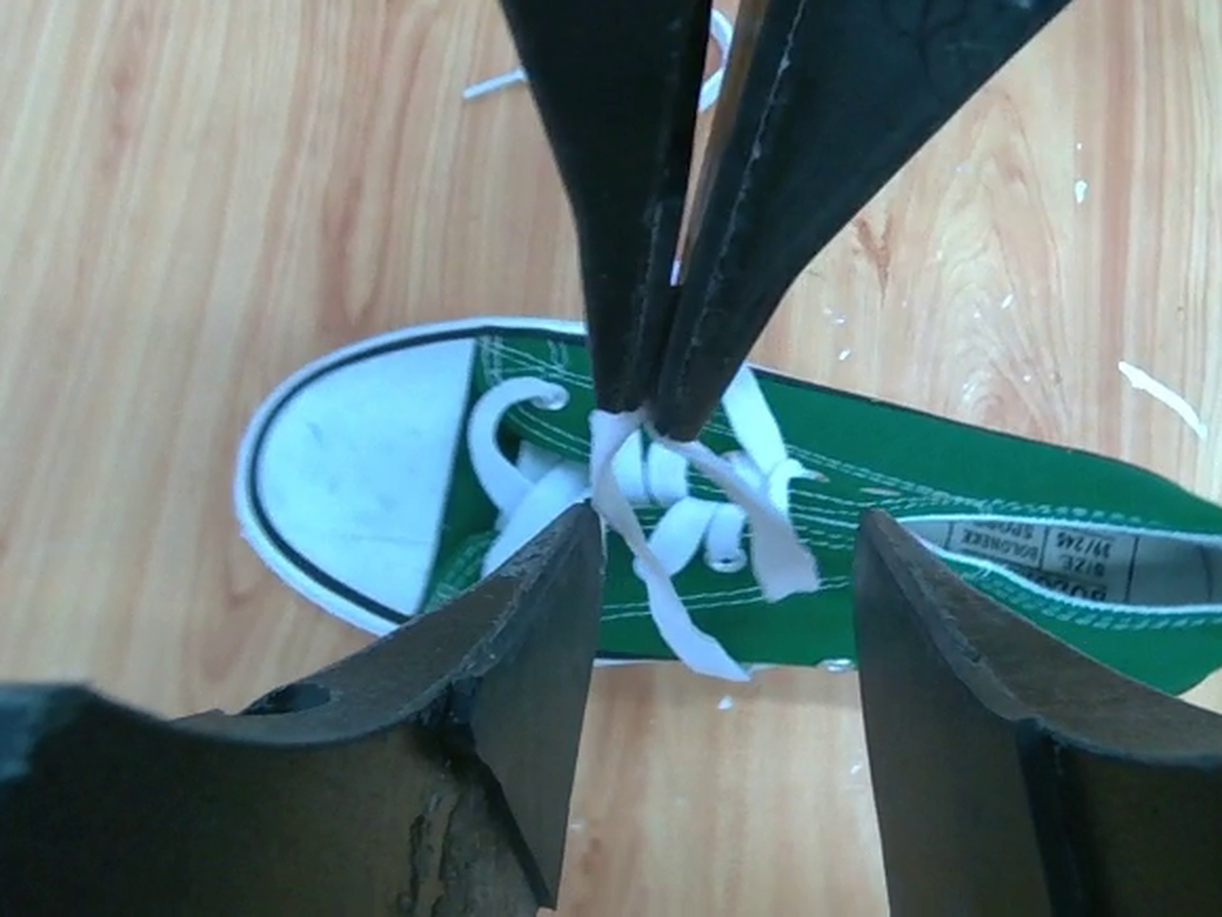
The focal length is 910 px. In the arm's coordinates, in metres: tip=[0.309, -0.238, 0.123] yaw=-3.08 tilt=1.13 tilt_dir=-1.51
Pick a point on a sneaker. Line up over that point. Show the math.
Sneaker: at (413, 463)
Spot straight below the gripper: (726, 558)
Offset right in the picture ~ -0.075 m
Offset up in the picture ~ 0.023 m
Picture right, in the arm's axes = (cos(yaw), sin(yaw)) = (cos(-3.08), sin(-3.08)) = (-0.998, -0.062)
Picture up, in the arm's axes = (-sin(yaw), cos(yaw)) = (0.062, -0.998)
Move = offset right * picture right + offset up * picture up = -0.075 * (-0.998, -0.062) + 0.023 * (0.062, -0.998) = (0.076, -0.018) m
Target = tip + move = (0.309, -0.238) + (0.076, -0.018) = (0.385, -0.256) m
Distance to move = sqrt(0.076**2 + (-0.018)**2) = 0.078 m
Already lined up (within 0.02 m)? 0.078 >= 0.02, so no
